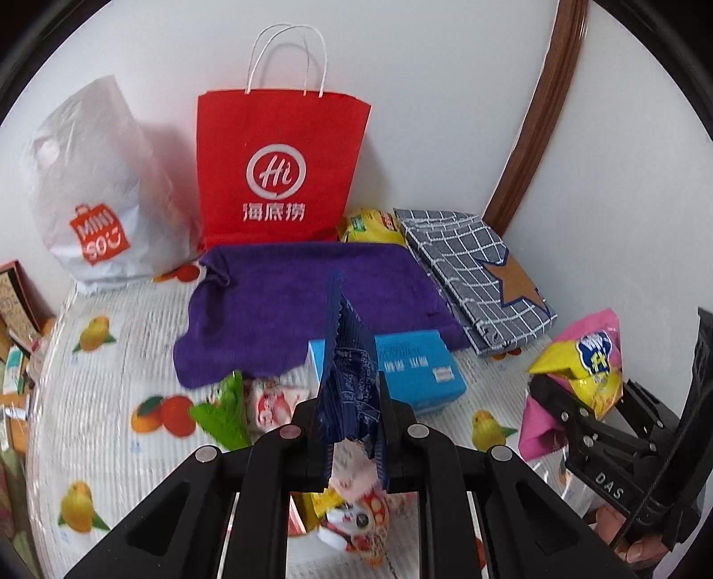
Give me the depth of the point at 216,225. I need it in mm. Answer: 366 mm.
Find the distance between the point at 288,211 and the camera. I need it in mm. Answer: 386 mm.
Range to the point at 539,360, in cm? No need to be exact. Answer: 15 cm.
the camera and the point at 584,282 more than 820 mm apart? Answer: No.
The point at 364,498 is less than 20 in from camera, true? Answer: Yes.
